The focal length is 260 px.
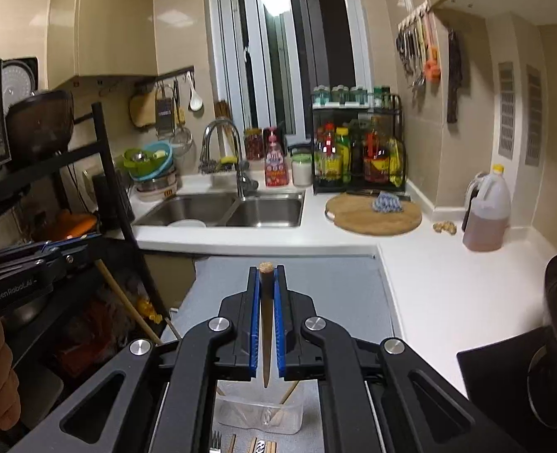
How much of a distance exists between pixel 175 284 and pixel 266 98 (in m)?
0.982

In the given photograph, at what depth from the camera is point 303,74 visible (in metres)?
1.090

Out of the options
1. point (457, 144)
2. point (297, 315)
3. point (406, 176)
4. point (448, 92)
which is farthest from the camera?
point (406, 176)

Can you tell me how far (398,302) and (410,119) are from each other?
0.746m

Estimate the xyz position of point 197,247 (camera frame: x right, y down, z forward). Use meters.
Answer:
(-0.259, 0.069, 0.789)

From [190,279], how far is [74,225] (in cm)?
45.4

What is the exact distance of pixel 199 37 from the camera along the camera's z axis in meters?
0.970

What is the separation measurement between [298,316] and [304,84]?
1.261 m

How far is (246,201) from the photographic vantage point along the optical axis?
1137mm

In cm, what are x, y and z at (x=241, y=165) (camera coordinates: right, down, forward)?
(-16.4, -26.9, 109.2)

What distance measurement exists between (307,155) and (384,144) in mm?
355

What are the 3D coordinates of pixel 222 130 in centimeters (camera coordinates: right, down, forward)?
(-28.2, -48.4, 120.6)

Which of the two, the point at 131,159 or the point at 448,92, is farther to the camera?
the point at 131,159

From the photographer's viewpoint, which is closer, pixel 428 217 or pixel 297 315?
pixel 297 315

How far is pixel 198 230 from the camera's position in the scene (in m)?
0.863

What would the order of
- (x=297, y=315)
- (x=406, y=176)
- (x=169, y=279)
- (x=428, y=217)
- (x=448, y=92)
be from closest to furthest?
1. (x=297, y=315)
2. (x=448, y=92)
3. (x=428, y=217)
4. (x=169, y=279)
5. (x=406, y=176)

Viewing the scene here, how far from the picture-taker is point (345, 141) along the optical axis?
40.10 inches

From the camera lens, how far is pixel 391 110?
3.041ft

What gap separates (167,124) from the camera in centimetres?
118.7

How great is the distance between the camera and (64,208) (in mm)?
782

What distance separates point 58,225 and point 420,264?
3.507 ft

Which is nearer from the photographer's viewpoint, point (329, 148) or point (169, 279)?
point (169, 279)

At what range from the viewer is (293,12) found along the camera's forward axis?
3.069ft
